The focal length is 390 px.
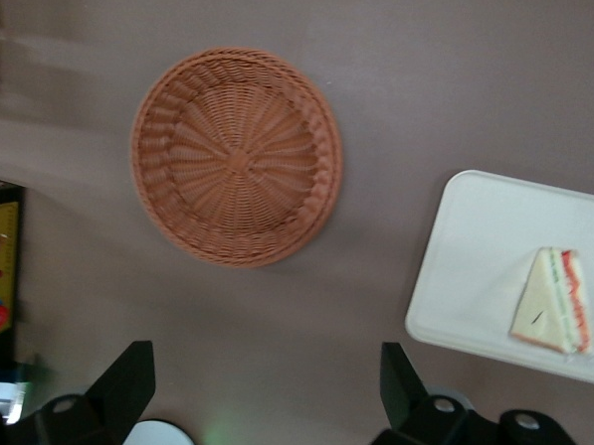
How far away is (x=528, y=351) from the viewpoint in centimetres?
57.4

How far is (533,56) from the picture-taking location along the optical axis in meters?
0.492

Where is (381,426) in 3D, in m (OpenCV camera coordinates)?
(0.140, 0.339, 0.635)

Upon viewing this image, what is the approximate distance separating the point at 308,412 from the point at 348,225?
33.0 cm

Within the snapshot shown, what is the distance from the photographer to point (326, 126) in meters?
0.486

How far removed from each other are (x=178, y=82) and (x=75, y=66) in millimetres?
188

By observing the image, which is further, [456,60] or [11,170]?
[11,170]

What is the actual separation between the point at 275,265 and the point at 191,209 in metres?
0.153

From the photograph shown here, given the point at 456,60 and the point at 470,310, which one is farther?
the point at 470,310

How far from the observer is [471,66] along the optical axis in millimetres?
504

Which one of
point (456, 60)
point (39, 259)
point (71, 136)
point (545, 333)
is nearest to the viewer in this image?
point (456, 60)

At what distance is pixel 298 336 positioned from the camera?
61.9 centimetres

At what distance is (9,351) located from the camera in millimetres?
692

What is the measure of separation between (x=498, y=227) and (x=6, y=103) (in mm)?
764

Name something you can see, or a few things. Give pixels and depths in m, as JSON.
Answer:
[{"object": "reddish-brown wicker basket", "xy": [238, 158], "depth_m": 0.558}, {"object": "cream tray", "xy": [476, 279], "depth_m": 0.561}, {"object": "sandwich", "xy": [555, 300], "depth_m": 0.548}]

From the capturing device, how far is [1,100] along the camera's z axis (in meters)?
0.599

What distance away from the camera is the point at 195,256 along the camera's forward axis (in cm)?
55.3

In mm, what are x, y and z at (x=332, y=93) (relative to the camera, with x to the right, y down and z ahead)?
(49, -178, 533)
